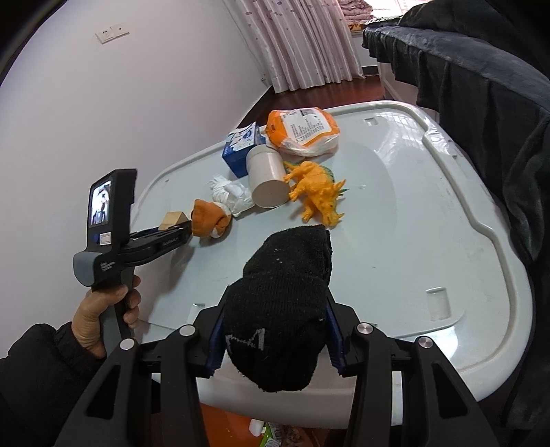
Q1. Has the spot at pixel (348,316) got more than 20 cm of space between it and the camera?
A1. nope

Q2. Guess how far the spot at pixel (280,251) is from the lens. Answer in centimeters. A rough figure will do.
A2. Depth: 10 cm.

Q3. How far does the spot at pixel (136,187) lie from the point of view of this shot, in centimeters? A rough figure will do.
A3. The depth is 65 cm.

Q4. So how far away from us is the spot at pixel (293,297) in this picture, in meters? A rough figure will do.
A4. I'd estimate 0.08 m.

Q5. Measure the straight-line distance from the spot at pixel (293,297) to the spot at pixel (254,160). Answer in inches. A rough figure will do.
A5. Roughly 8 in.

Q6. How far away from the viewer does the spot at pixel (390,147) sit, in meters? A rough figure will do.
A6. Estimated at 0.24 m.

